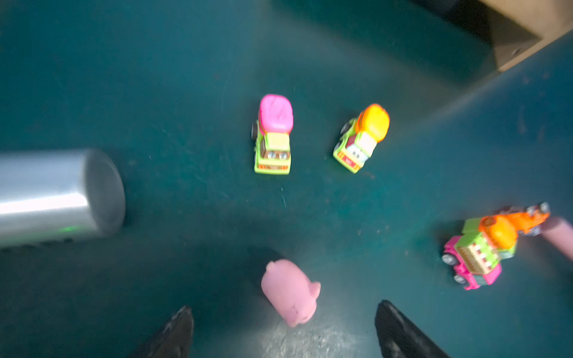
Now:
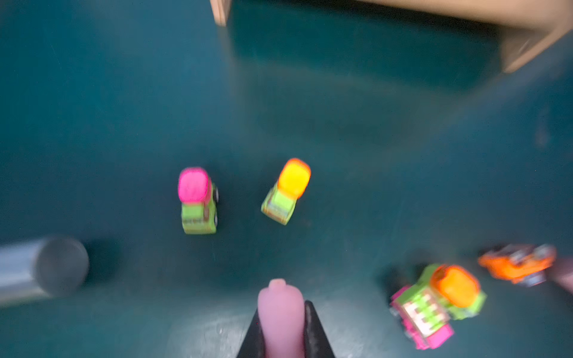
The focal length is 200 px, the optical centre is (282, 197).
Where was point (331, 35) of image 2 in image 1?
[376, 1]
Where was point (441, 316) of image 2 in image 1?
[496, 255]
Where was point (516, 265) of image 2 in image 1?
[529, 218]
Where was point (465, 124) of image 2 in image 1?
[478, 106]
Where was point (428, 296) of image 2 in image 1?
[485, 239]
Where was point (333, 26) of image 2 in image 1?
out of view
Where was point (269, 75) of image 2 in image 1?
[324, 23]
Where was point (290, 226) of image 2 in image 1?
[356, 176]
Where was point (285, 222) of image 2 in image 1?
[356, 169]
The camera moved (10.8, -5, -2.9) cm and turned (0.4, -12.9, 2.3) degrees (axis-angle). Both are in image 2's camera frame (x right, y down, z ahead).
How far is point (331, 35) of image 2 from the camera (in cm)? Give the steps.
In image 1: (376, 1)
Lens distortion: small, but non-square pixels can throw off triangulation
Depth by eye ≈ 26.4 cm
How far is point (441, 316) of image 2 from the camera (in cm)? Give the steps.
In image 1: (496, 255)
Lens distortion: small, but non-square pixels can throw off triangulation
Depth by eye ≈ 16.9 cm
